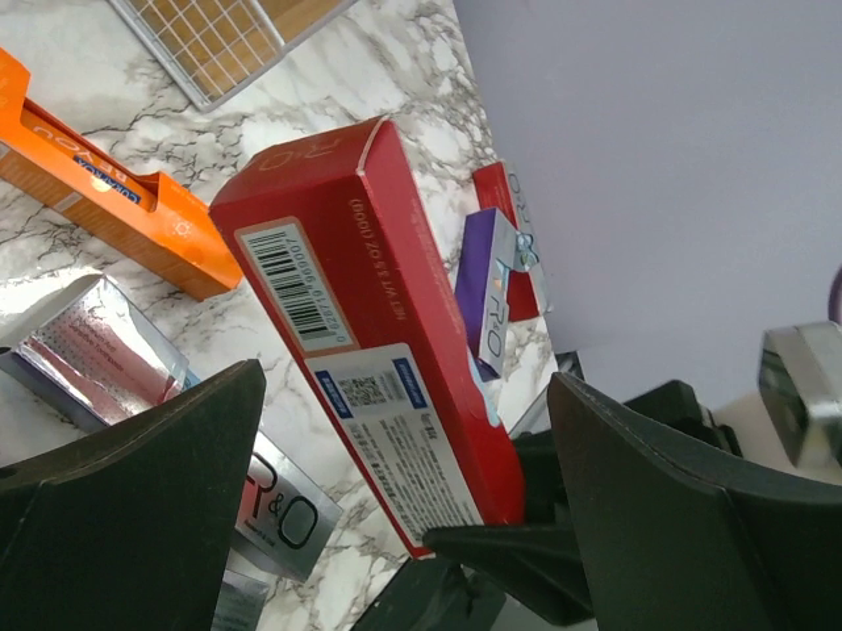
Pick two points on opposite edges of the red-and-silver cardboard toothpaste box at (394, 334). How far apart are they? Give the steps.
Physical span ~ 5.7 cm
Endpoints: (302, 368), (457, 311)
Span in the image = sqrt((457 - 302)**2 + (368 - 311)**2) = 165 px
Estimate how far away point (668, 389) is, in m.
0.226
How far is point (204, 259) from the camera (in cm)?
27.0
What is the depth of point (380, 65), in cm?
49.5
